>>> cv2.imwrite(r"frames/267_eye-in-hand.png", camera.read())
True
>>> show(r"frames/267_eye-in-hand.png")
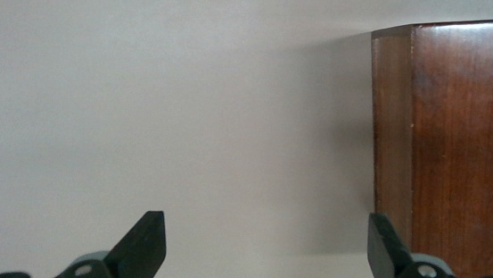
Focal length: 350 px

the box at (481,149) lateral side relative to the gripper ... Right
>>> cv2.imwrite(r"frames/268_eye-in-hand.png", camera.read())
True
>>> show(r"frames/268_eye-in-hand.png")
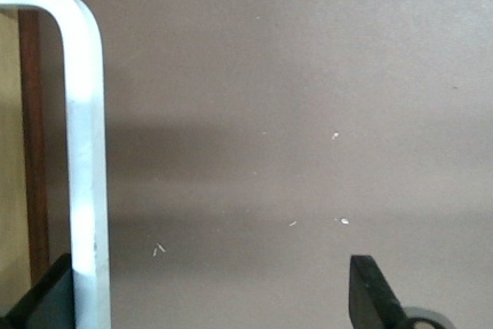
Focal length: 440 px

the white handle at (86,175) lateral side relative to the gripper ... Left
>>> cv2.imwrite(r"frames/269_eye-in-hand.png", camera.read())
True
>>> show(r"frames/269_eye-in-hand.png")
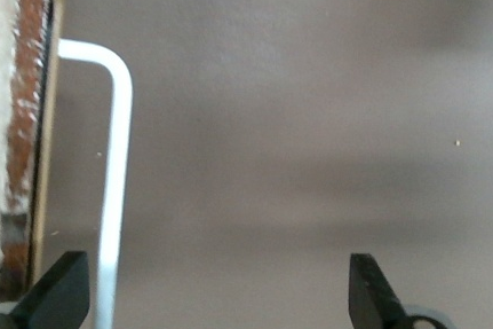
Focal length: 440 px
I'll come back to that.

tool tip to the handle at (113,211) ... 18.1 centimetres
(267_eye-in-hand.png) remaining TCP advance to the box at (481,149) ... 23.2 centimetres
